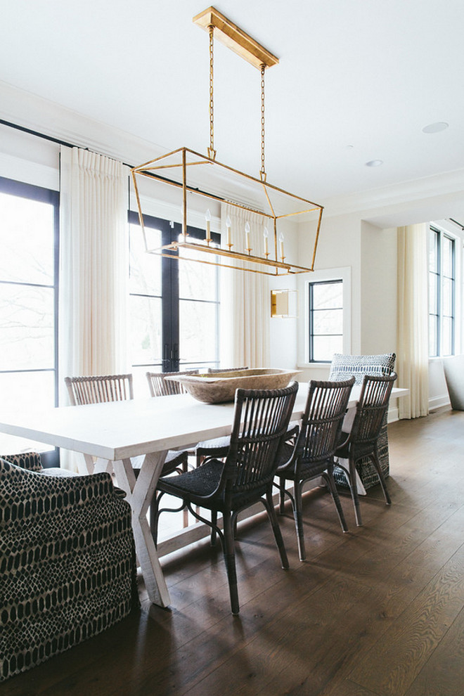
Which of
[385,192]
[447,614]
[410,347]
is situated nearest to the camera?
[447,614]

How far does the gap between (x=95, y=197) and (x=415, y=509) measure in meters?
3.33

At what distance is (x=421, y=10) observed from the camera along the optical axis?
8.32ft

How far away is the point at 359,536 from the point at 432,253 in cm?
645

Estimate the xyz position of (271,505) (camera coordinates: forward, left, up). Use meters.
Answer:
(2.26, -0.19, -0.76)

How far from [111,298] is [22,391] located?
1.01 metres

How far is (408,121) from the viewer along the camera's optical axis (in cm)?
382

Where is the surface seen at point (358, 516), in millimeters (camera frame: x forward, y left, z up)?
(2820, -757, -1009)

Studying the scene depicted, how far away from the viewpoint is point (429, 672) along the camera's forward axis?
5.10ft

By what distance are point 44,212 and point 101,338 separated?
108 centimetres

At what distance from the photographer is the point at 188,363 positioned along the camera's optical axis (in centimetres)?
493

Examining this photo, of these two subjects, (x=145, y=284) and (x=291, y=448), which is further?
(x=145, y=284)

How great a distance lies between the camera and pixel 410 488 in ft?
11.6

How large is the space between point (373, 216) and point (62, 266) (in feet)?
12.1

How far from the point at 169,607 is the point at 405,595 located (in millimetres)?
1009

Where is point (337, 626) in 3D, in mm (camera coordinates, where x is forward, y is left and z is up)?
(1811, -407, -1070)

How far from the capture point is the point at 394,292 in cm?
657

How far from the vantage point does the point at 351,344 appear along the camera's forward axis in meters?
5.74

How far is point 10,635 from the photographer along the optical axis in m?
1.51

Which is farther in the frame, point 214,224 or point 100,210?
point 214,224

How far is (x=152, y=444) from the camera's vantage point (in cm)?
172

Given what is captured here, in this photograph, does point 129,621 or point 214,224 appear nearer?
point 129,621

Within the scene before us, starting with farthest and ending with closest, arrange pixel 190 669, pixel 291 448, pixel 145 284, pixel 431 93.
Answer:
pixel 145 284
pixel 431 93
pixel 291 448
pixel 190 669
